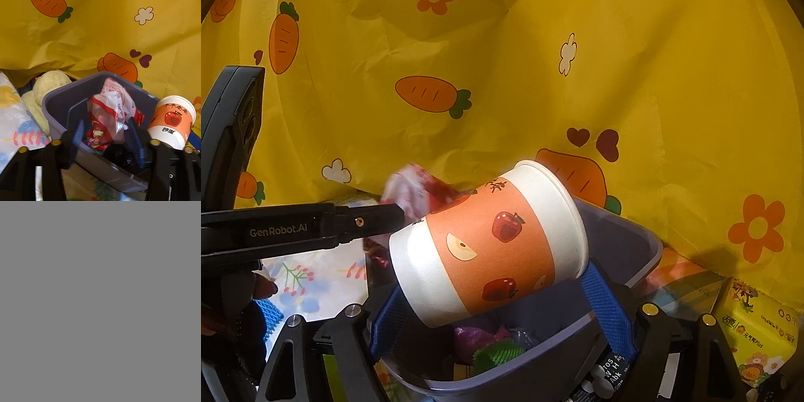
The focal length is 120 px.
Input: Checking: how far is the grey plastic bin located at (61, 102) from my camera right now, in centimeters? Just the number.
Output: 21.2
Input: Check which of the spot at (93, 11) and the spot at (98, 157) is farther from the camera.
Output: spot at (93, 11)
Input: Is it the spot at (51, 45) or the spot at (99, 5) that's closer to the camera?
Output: spot at (99, 5)
